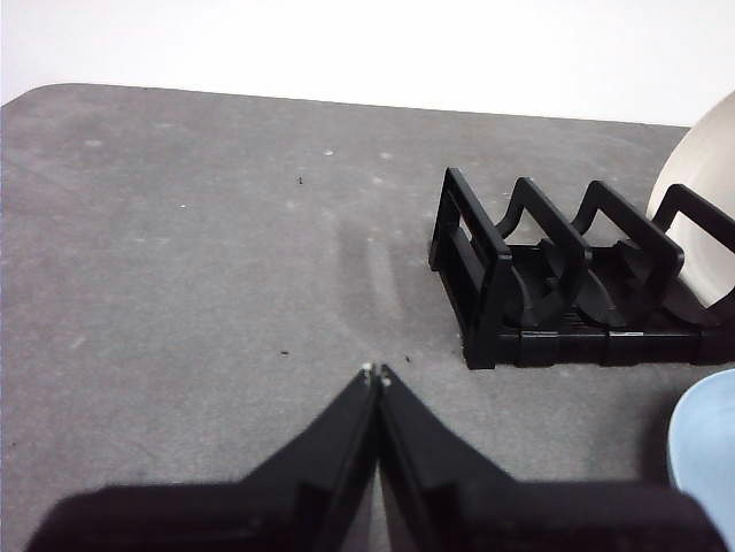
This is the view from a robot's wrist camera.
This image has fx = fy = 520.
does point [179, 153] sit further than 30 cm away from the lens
yes
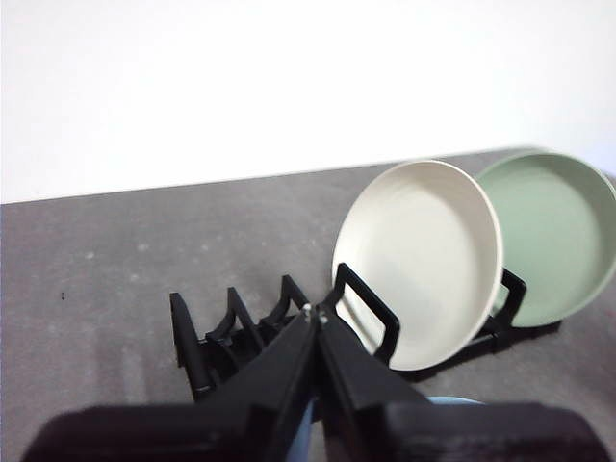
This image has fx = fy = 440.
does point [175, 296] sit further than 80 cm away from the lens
no
